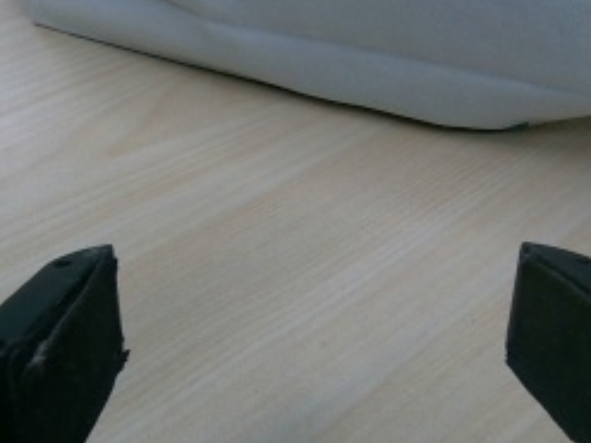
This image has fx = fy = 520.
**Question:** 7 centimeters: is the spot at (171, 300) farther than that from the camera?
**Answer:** Yep.

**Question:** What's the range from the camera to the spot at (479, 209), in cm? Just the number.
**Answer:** 20.0

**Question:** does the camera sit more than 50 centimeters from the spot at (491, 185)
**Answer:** Nope.

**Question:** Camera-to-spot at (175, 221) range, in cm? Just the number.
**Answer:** 18.7

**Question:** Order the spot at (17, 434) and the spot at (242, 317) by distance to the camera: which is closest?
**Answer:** spot at (17, 434)

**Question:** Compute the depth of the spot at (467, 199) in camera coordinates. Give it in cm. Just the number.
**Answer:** 20.3

